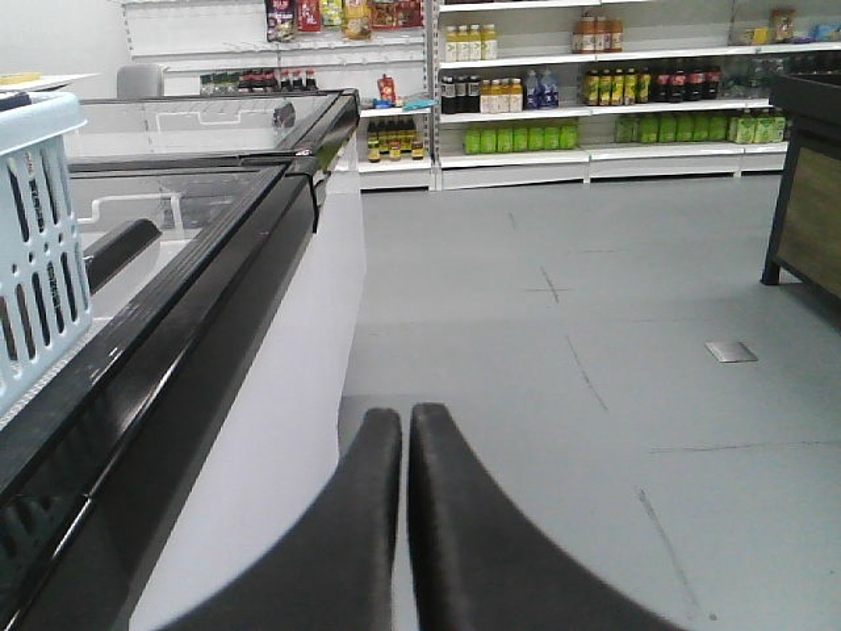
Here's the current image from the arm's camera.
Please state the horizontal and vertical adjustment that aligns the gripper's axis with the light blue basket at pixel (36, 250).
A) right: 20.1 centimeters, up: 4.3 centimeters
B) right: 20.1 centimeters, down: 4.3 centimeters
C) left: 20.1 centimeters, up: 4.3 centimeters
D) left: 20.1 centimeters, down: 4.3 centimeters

D

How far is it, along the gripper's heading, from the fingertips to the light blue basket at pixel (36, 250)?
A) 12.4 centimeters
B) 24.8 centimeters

B

